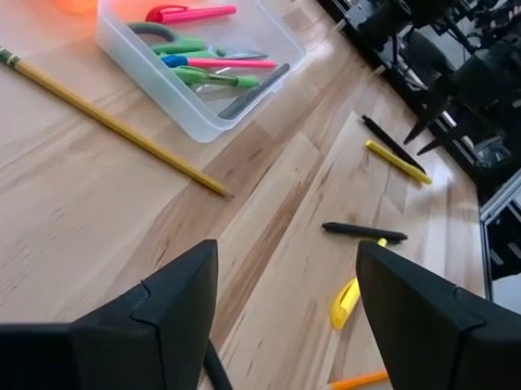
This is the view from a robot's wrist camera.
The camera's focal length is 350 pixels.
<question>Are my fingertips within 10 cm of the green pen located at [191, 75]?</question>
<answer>no</answer>
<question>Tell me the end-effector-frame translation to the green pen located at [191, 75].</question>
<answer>It's 6.8 cm left, 5.2 cm up and 21.2 cm forward in the gripper's frame.</answer>
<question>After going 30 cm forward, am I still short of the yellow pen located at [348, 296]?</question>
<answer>no</answer>
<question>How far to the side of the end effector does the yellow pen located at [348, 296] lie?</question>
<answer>It's 6.6 cm right.</answer>
